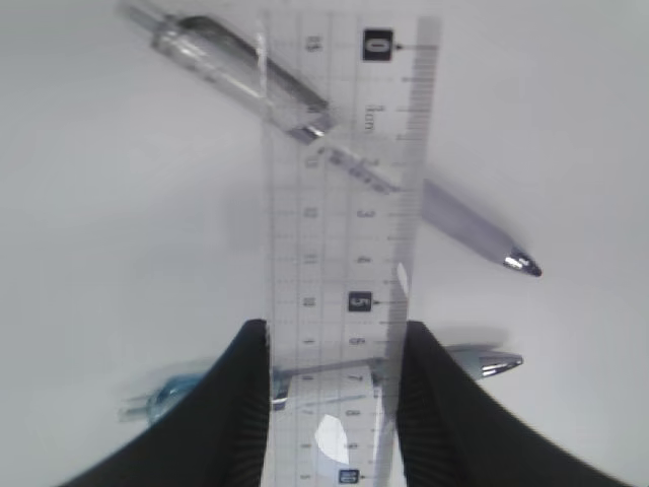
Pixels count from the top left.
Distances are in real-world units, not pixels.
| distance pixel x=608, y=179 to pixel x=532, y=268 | 0.036m |
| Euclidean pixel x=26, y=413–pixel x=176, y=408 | 0.142m |
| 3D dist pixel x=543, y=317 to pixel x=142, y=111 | 0.150m |
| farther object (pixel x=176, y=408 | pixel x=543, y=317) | pixel x=543, y=317 |
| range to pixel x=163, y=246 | 0.163m |
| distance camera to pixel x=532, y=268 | 0.167m |
